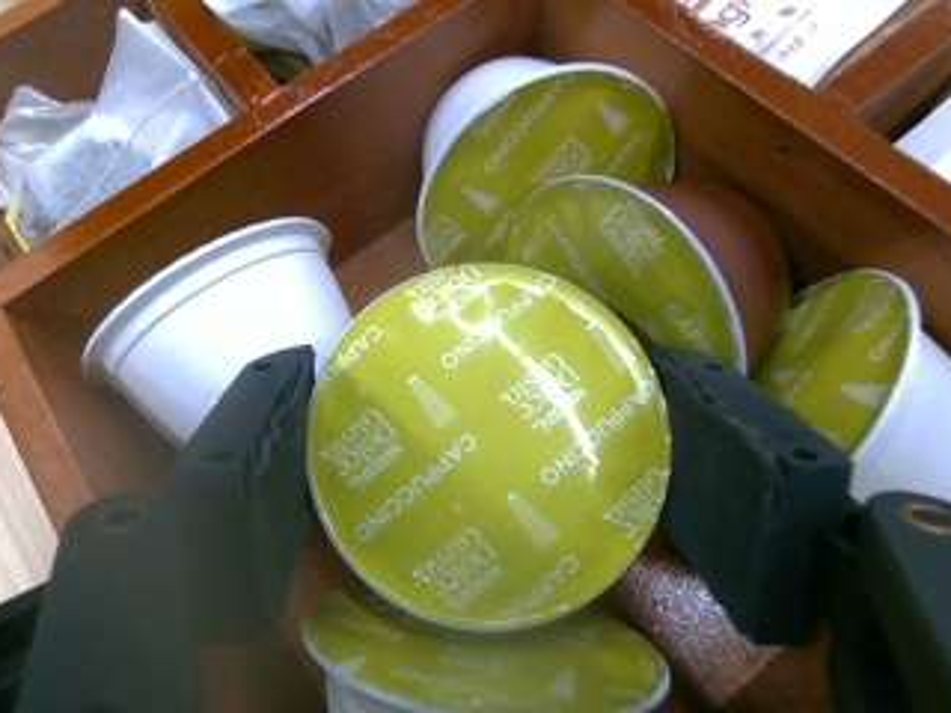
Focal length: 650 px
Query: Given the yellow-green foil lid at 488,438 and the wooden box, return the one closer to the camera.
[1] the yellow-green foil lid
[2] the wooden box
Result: 1
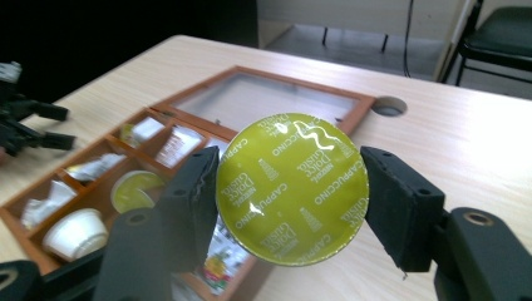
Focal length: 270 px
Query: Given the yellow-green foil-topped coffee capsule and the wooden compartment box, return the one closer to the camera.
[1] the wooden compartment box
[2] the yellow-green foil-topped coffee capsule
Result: 2
